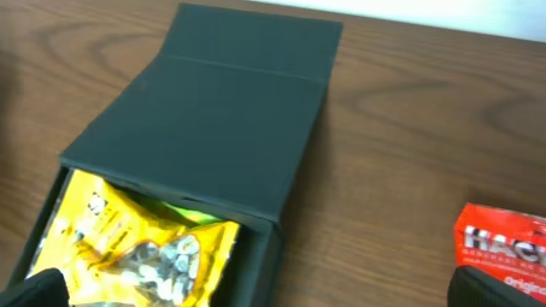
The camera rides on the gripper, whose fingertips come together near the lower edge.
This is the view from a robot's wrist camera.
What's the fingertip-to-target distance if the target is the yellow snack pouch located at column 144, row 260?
0.245 m

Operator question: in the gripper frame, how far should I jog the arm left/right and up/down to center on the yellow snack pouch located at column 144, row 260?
0.089 m to the left and 0.139 m down

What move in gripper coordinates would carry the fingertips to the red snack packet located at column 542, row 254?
0.222 m to the right, 0.121 m down and 0.168 m forward

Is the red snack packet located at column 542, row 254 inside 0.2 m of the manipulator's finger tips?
No

